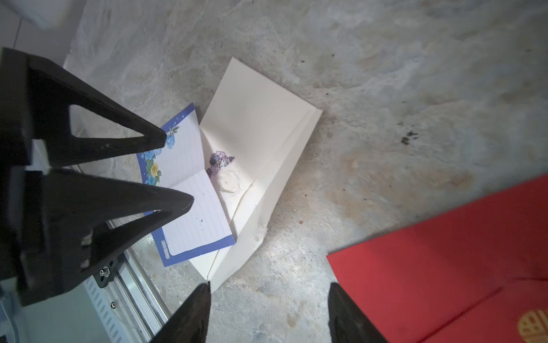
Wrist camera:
Straight-line range from the fingertips to the sticker seen at [219, 160]: 6.4 inches.
